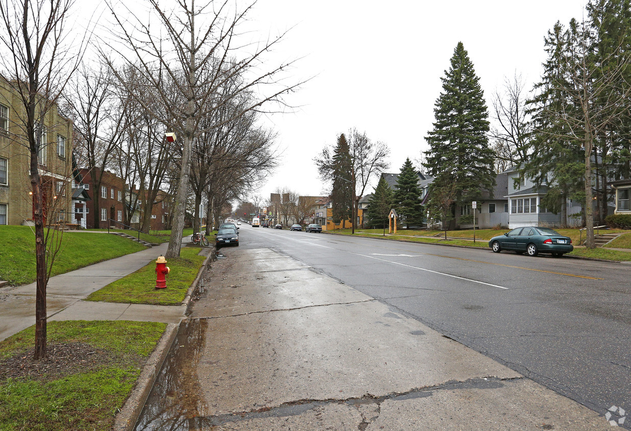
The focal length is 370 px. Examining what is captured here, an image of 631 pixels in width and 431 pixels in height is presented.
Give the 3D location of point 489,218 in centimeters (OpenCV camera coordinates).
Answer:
(1987, 38, 4256)

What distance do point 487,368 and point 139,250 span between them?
20.3 m

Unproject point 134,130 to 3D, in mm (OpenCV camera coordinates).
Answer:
(-10812, -5047, 22312)

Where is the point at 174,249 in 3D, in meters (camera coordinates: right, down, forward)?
(-5.21, 1.25, 13.80)

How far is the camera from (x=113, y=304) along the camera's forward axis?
25.0 feet

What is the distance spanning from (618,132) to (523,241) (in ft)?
49.9

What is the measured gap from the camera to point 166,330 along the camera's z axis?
6.04m

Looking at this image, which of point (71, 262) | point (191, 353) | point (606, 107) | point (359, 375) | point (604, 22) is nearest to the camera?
point (359, 375)

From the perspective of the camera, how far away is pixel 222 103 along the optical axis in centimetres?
1207

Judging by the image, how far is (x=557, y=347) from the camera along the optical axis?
494cm

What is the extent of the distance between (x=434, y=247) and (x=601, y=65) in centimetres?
1611

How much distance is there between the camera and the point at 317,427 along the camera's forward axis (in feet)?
10.5

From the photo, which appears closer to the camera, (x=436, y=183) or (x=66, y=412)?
(x=66, y=412)

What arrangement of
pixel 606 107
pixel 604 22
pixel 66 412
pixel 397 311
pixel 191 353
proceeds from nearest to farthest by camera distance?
1. pixel 66 412
2. pixel 191 353
3. pixel 397 311
4. pixel 606 107
5. pixel 604 22

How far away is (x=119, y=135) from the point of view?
2505 centimetres

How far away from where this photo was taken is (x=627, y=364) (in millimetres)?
4336

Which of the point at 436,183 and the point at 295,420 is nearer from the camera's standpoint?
the point at 295,420

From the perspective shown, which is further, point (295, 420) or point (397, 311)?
point (397, 311)

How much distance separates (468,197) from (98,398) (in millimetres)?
38273

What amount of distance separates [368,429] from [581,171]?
29290 mm

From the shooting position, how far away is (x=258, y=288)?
1003cm

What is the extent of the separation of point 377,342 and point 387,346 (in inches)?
8.3

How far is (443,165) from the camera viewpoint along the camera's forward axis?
123ft
